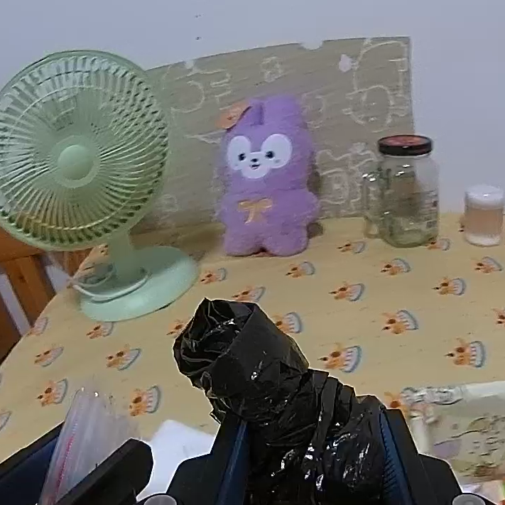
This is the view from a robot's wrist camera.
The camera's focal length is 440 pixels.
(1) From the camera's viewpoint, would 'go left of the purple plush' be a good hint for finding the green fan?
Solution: yes
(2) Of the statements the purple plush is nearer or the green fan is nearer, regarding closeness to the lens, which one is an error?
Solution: the purple plush is nearer
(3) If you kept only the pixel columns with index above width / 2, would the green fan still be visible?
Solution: no
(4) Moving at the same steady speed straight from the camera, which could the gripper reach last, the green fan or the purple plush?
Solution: the purple plush
